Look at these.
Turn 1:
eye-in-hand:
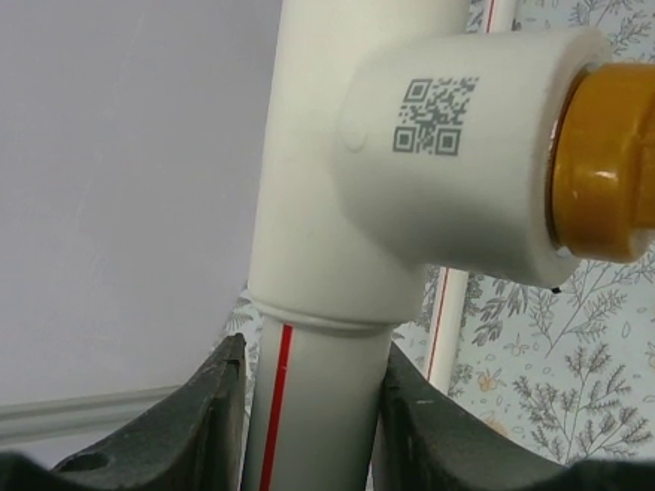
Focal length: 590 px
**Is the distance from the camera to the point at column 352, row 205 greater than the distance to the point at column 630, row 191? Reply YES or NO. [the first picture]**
YES

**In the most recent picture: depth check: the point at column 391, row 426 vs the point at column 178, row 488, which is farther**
point at column 391, row 426

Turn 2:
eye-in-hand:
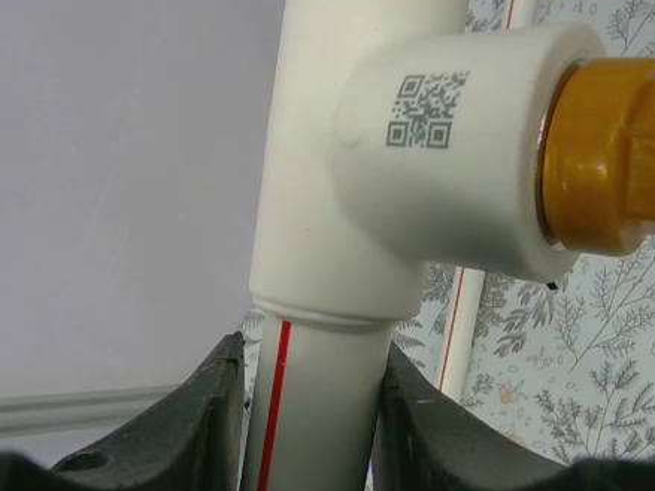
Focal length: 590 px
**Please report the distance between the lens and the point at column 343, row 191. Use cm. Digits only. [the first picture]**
10.1

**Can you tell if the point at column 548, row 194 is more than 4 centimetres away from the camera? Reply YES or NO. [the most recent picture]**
YES

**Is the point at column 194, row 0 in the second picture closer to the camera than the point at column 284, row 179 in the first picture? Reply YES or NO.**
NO

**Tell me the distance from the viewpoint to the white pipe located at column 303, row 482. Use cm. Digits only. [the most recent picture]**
11.0

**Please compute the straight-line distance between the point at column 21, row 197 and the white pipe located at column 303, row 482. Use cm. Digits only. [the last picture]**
46.1

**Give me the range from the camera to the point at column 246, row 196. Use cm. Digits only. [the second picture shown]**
62.4

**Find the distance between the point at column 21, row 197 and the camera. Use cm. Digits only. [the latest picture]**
48.6

